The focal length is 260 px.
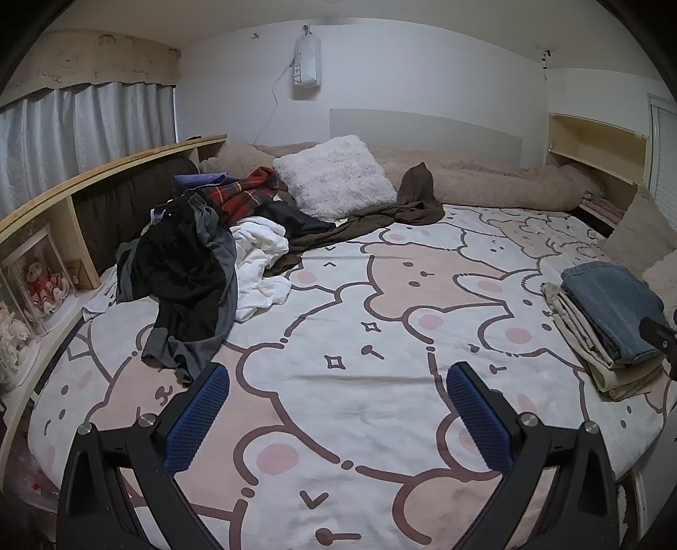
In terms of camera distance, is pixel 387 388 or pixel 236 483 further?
pixel 387 388

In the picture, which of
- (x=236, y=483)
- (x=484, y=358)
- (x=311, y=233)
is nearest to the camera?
(x=236, y=483)

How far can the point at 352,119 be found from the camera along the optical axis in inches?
44.27

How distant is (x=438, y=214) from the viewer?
866 millimetres

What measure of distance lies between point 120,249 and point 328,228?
0.629 m

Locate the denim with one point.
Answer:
(609, 305)

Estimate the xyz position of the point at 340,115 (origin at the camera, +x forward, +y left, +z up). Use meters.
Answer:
(1.115, -0.030, 0.883)

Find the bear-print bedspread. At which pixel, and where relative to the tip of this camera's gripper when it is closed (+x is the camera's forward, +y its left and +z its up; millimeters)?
(381,330), offset (292, -78, -36)

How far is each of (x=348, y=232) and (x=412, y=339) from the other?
42.8 centimetres

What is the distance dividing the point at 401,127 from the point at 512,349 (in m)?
1.228

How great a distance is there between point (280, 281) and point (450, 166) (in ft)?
3.329

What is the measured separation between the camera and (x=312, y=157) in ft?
2.880

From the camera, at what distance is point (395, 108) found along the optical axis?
108.4 centimetres

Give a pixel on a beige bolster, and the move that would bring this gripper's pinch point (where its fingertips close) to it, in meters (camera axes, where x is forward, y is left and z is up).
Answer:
(487,182), offset (0.868, -0.726, 0.535)

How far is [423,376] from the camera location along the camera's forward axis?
0.336 m

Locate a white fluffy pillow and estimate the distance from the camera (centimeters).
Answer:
(334,174), 86.1 centimeters

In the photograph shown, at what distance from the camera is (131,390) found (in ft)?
0.911

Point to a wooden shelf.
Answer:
[83, 182]

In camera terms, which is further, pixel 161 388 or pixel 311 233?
pixel 311 233

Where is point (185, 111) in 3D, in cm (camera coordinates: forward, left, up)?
(104.1, 85.8, 101.1)

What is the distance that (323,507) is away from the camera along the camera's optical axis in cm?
19.0

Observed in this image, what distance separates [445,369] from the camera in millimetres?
343
